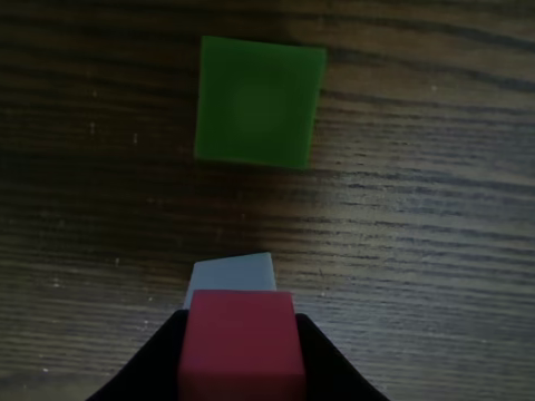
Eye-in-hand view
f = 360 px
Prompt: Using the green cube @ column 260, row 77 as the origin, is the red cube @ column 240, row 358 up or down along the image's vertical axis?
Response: down

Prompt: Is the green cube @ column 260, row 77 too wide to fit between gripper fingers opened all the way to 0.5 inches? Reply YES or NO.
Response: YES.

